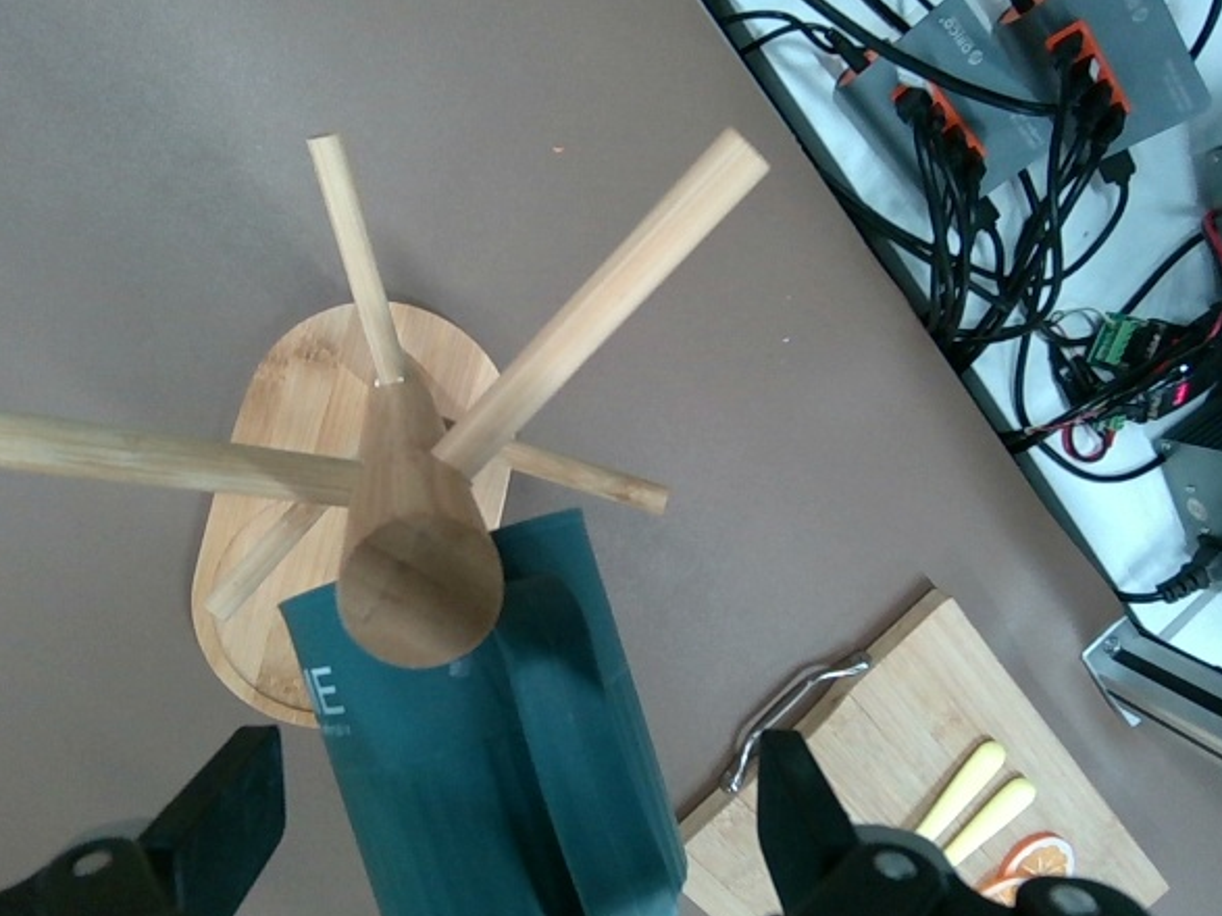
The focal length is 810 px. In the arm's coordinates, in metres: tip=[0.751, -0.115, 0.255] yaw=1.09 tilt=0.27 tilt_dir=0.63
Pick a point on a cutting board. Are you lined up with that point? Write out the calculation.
Cutting board: at (889, 733)
Spot straight below the gripper: (520, 776)
Gap right in the picture ≈ 0.269 m
Gap up in the picture ≈ -0.165 m (as if seen from straight overhead; perspective puts the point's pixel above the landing spot)
Picture right, in the arm's axes = (cos(yaw), sin(yaw)) = (cos(1.09), sin(1.09)) = (0.462, 0.887)
Picture up, in the arm's axes = (-sin(yaw), cos(yaw)) = (-0.887, 0.462)
Move = gap right * picture right + gap up * picture up = 0.269 * (0.462, 0.887) + (-0.165) * (-0.887, 0.462) = (0.271, 0.162) m
New position = tip + move = (0.751, -0.115) + (0.271, 0.162) = (1.022, 0.047) m
Distance to move = sqrt(0.271^2 + 0.162^2) = 0.316 m
Lined up (within 0.02 m)? 0.316 >= 0.02, so no
